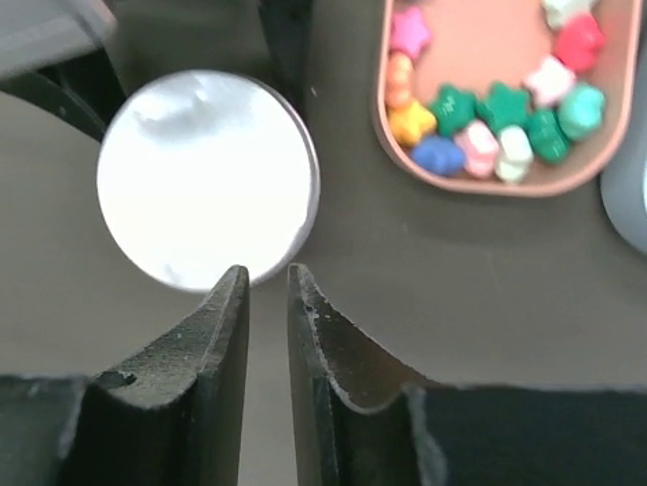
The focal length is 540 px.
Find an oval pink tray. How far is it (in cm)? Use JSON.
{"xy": [483, 15], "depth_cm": 25.1}
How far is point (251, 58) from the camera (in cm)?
26.4
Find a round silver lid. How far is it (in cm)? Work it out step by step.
Location: (208, 176)
Edges: (100, 199), (315, 160)
Size in the image = √((315 - 100)² + (199 - 160)²) = 219 px
Physical size ≈ 8.1 cm
Depth = focal length × physical size / size in the image = 540 × 8.1 / 219 = 20.0 cm
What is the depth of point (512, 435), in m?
0.033
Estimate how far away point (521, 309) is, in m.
0.266
